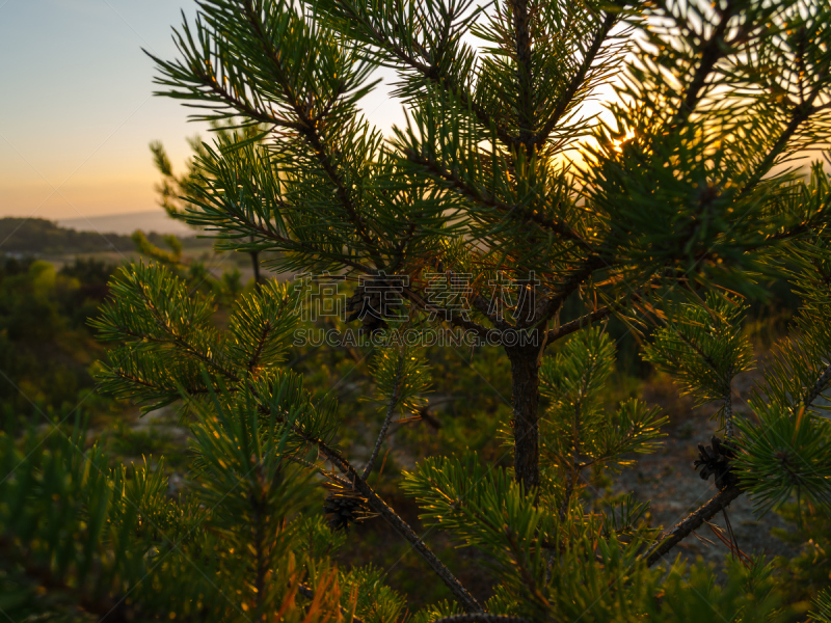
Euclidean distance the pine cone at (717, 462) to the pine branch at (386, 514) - 29.2 cm
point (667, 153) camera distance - 28.6 cm
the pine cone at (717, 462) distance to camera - 46.6 cm
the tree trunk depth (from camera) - 52.0 cm
